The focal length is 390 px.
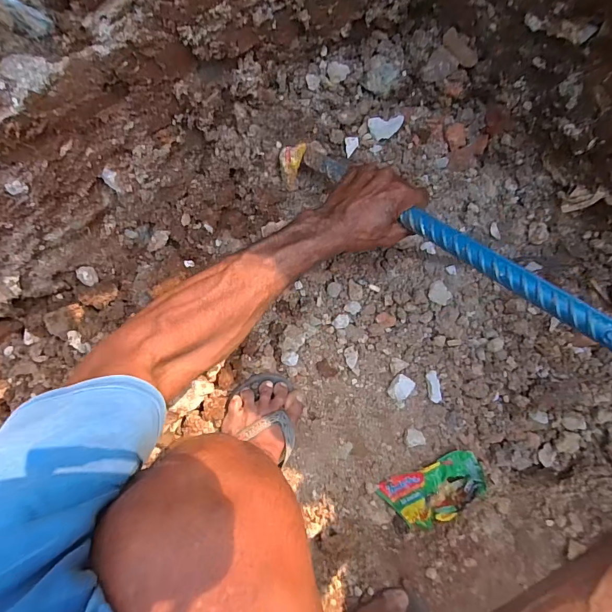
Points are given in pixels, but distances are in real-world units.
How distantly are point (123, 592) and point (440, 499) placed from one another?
534mm

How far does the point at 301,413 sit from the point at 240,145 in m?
0.393

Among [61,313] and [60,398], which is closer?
[60,398]

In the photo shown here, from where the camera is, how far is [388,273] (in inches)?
22.96

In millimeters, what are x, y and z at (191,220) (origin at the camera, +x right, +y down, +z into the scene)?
(-172, -129, 591)

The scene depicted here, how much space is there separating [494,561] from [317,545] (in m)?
0.265

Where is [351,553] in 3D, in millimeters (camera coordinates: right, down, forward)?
(71, 387, 615)

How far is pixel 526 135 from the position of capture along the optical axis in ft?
1.603

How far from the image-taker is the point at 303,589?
0.165 m

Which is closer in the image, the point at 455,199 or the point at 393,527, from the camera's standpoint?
the point at 455,199

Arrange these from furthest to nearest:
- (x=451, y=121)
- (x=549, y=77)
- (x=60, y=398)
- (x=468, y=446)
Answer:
(x=468, y=446), (x=451, y=121), (x=549, y=77), (x=60, y=398)

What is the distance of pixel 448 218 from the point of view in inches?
21.82

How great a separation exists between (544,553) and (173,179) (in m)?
0.756

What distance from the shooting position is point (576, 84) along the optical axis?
400mm

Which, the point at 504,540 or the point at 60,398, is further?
the point at 504,540

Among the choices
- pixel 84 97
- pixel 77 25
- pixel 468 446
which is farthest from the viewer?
pixel 468 446

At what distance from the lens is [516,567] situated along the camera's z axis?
1.932 ft

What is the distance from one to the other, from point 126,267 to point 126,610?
52.8 centimetres

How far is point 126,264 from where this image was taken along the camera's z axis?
1.961ft

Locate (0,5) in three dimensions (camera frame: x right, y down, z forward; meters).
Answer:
(-0.202, -0.198, 0.260)

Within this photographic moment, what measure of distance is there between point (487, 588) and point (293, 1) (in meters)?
0.803

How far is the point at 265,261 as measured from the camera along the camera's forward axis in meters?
0.373

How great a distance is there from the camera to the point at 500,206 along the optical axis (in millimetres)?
528
